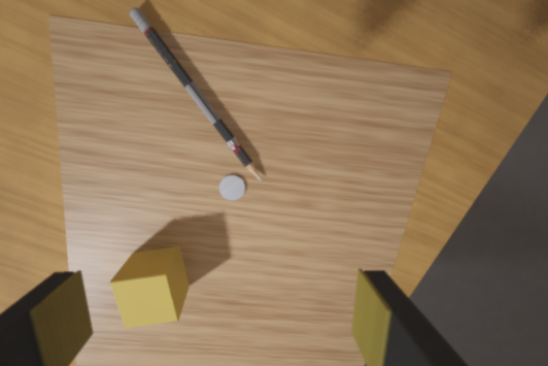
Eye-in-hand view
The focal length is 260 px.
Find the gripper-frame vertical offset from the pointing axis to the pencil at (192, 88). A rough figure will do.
Move 3 inches up.
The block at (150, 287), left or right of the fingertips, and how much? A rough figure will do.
My estimate is 2 inches to the left.
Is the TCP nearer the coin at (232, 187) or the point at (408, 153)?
the coin at (232, 187)
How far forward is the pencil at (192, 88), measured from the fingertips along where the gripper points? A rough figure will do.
Close to 4 inches.
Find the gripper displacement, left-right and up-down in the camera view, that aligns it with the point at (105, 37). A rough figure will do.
3 inches to the left and 4 inches up should do it.
